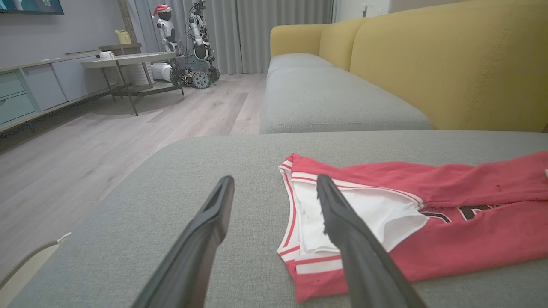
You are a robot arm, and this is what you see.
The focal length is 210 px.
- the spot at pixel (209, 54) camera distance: 8.9 feet.
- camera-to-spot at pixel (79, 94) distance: 5.9 feet.
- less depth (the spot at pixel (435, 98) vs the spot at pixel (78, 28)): The spot at pixel (435, 98).
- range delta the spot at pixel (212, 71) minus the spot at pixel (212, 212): 9.2 feet.
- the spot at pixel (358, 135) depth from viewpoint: 1.5 feet.
